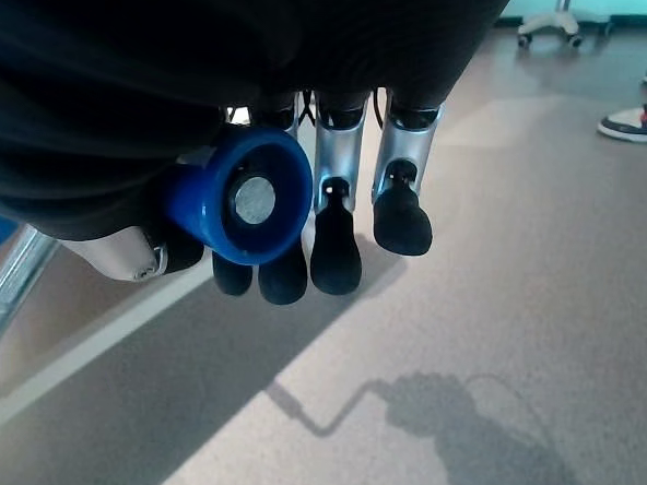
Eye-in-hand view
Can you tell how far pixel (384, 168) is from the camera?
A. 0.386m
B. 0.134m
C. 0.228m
B. 0.134m
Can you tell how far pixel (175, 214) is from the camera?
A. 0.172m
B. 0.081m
B. 0.081m
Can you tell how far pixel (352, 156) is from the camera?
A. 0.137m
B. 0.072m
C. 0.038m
A. 0.137m
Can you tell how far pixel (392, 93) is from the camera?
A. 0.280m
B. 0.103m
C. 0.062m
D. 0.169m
B. 0.103m
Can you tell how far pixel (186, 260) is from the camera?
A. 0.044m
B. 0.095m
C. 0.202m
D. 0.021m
B. 0.095m
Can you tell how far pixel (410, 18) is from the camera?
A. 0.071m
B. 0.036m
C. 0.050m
A. 0.071m
